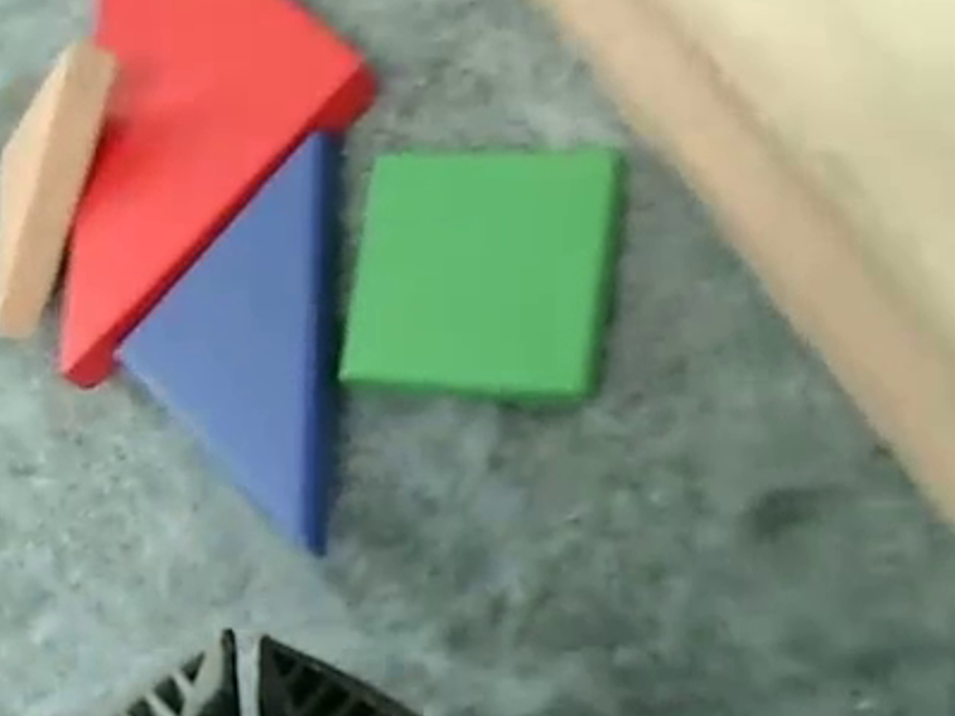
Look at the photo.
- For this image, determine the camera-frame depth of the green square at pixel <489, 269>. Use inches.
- around 5.8 inches
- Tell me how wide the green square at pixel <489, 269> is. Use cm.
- around 3.6 centimeters
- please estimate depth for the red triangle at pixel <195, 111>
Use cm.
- around 16.7 centimeters
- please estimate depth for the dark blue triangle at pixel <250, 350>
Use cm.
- around 15.7 centimeters
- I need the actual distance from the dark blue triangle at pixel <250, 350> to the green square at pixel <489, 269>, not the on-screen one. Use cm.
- around 3.6 centimeters
